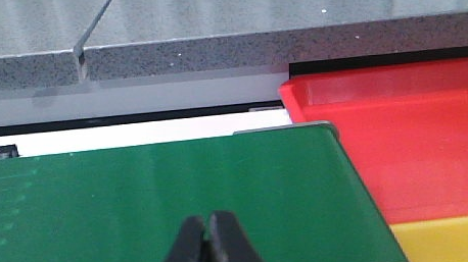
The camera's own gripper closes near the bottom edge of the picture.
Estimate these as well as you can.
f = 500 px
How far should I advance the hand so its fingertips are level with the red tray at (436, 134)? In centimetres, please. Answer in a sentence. In the gripper's forward direction, the gap from the tips to the red tray measures 35.3 centimeters.
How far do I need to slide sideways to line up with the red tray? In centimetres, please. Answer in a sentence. Laterally, the red tray lies away from the gripper tips by 21.8 centimeters to the right.
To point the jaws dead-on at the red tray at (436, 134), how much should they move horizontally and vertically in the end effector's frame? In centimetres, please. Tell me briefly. It's 21.8 centimeters to the right and 11.5 centimeters down.
